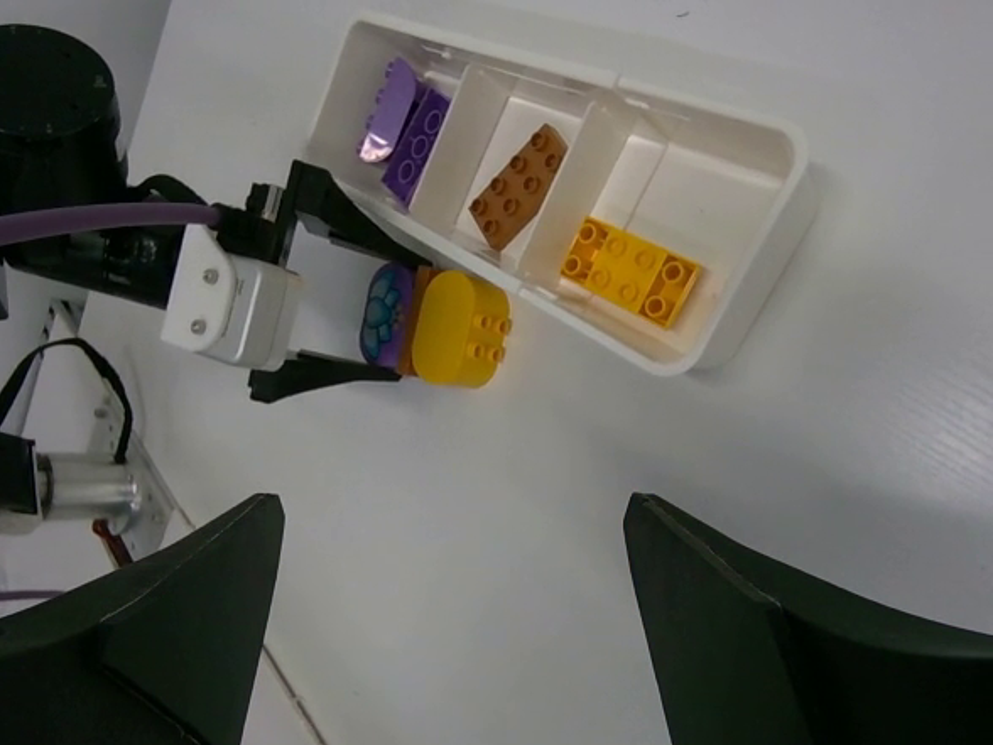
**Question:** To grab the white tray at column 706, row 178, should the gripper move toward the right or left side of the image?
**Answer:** right

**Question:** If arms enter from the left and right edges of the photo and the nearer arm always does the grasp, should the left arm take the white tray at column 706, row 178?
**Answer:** no

